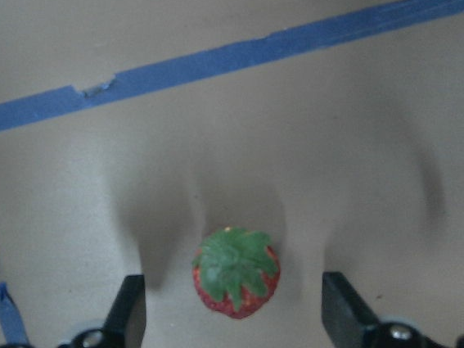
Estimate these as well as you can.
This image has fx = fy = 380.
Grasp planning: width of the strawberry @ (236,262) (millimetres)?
30

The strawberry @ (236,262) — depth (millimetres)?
128

